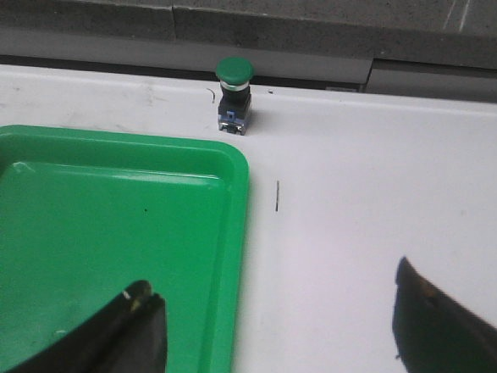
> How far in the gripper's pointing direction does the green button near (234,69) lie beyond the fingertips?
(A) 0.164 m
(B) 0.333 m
(B)
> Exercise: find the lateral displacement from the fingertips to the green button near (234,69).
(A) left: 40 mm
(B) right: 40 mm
(A)
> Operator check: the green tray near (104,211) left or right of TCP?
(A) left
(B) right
(A)
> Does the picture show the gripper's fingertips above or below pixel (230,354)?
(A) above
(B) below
(A)
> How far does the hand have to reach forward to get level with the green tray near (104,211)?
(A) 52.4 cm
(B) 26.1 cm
(B)
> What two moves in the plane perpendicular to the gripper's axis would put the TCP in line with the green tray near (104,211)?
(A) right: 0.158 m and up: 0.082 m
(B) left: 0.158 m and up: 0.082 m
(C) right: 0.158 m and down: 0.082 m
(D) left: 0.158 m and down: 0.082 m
(D)
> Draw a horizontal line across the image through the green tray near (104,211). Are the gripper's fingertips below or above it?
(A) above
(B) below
(B)
